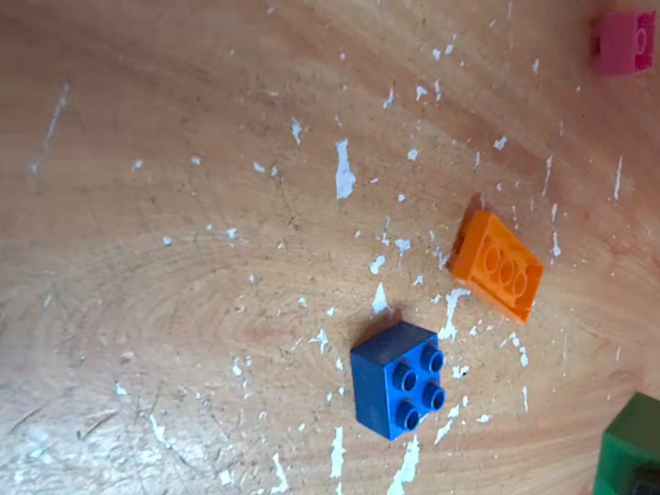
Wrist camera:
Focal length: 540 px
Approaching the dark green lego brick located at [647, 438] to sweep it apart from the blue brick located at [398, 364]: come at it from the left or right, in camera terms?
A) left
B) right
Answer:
A
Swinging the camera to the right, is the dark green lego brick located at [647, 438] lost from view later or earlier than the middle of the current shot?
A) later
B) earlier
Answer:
A
